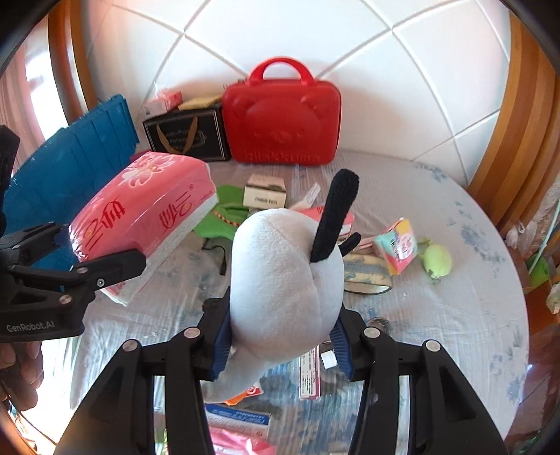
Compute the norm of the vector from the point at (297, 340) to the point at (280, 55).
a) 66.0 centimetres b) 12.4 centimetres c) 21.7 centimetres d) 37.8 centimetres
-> a) 66.0 centimetres
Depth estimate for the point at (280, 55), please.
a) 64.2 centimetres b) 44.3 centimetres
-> b) 44.3 centimetres
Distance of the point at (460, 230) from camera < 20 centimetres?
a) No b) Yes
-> a) No
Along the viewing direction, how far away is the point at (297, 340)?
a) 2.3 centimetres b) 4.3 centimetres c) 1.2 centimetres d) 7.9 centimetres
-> d) 7.9 centimetres
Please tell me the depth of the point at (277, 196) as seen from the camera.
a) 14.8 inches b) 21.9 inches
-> a) 14.8 inches
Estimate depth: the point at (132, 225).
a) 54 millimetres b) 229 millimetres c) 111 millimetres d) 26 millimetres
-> c) 111 millimetres
